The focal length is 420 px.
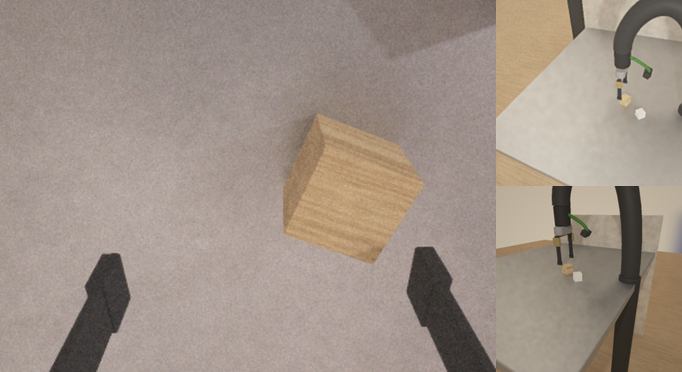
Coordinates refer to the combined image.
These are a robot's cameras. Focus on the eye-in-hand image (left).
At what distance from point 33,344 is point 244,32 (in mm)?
215

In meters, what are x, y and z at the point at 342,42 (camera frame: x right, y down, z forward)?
(0.036, -0.054, 0.159)

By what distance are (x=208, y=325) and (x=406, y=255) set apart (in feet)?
0.37

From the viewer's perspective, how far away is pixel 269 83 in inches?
6.61

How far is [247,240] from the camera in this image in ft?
0.67

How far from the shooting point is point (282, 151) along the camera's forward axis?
181 millimetres

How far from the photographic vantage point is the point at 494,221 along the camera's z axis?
0.619 ft

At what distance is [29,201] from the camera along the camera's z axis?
201 mm

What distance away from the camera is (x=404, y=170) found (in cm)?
14.7

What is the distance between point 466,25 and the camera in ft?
0.50

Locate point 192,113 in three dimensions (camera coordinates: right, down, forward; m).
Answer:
(-0.023, -0.030, 0.176)

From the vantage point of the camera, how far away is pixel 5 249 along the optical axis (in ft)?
0.71
